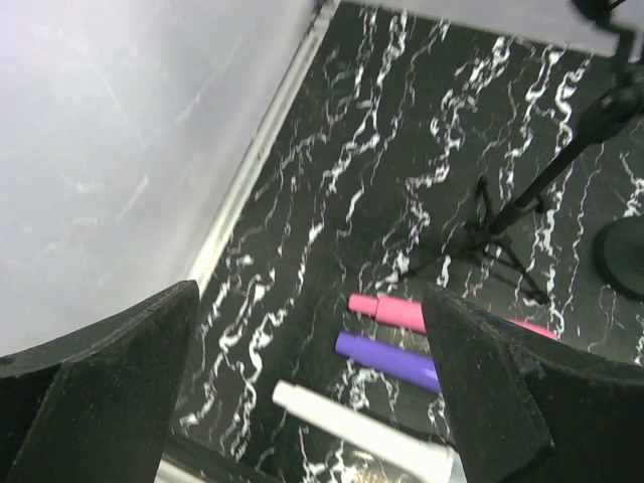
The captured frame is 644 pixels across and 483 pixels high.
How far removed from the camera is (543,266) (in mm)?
495

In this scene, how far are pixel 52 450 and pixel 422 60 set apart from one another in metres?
0.662

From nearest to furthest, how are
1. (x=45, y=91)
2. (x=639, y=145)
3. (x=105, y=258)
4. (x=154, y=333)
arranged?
(x=154, y=333), (x=45, y=91), (x=105, y=258), (x=639, y=145)

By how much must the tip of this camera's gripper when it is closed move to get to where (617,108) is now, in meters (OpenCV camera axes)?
(0.171, -0.094, 0.068)

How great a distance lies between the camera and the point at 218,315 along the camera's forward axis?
52.2 centimetres

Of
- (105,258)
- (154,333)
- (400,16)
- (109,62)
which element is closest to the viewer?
(154,333)

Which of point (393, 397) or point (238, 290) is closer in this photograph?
point (393, 397)

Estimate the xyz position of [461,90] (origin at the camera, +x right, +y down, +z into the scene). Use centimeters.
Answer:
(21.9, -23.1, 58.4)

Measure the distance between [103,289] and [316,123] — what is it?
369 millimetres

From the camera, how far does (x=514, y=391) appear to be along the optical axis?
3.23 inches

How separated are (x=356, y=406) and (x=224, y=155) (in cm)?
38.5

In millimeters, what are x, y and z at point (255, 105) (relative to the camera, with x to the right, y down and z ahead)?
(-92, -216, 608)

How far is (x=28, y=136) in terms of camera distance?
0.295 meters

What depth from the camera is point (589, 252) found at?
1.620ft

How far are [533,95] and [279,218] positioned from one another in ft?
1.352

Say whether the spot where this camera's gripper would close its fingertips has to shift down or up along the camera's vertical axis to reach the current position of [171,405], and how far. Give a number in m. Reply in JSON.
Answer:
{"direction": "down", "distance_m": 0.033}

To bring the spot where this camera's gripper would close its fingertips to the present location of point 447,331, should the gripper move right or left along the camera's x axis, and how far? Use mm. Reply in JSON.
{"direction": "right", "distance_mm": 43}

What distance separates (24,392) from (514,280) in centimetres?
52.7

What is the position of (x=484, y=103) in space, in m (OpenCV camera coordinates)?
(0.249, -0.208, 0.573)

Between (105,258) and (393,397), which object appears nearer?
(105,258)

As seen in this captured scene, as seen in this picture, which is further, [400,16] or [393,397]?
[400,16]

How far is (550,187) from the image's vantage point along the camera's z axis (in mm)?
524

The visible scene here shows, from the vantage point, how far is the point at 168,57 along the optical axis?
40.4 cm

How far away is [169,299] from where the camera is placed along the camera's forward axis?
0.402 feet

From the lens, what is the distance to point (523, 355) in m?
0.081

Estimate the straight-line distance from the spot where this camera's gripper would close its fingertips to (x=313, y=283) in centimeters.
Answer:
37.3

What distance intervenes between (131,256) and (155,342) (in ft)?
1.254
